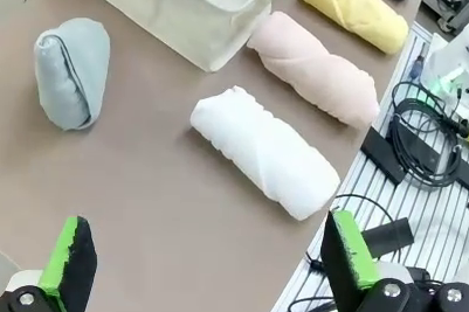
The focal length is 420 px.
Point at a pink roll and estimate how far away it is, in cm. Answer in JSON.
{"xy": [328, 81], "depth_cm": 63.8}
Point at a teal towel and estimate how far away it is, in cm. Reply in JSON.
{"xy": [77, 90], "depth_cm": 49.5}
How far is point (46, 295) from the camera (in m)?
0.103
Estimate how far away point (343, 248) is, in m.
0.125
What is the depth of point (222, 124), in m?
0.562
